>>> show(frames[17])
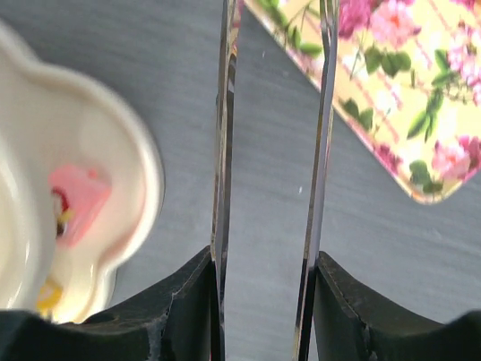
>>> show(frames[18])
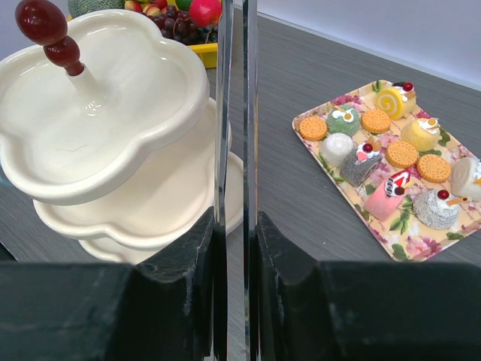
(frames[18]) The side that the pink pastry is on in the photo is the right.
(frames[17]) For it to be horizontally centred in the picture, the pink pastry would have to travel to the right.
